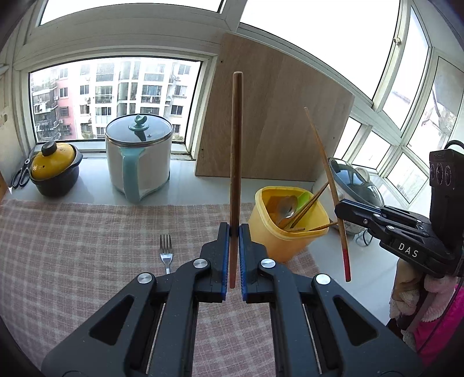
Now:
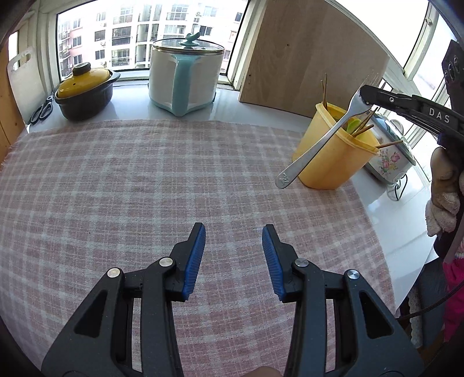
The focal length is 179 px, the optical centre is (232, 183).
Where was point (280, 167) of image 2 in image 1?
hidden
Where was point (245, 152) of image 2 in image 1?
[193, 239]
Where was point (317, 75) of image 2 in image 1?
[274, 137]
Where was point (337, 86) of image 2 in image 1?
[297, 143]
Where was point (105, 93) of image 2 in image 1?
[72, 175]
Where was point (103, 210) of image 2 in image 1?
[80, 292]
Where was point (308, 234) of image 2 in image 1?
[251, 311]
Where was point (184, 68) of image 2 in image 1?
[129, 164]
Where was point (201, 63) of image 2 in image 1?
[148, 154]
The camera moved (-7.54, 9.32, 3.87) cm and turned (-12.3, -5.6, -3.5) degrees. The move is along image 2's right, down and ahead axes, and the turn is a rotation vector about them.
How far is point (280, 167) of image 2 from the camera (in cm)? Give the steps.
Match in image 1: hidden, so can't triangulate
Estimated depth ≈ 34.6 cm
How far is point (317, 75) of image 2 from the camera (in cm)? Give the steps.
Match in image 1: (274, 137)
Lens distortion: too large to triangulate
Estimated depth ≈ 43.6 cm
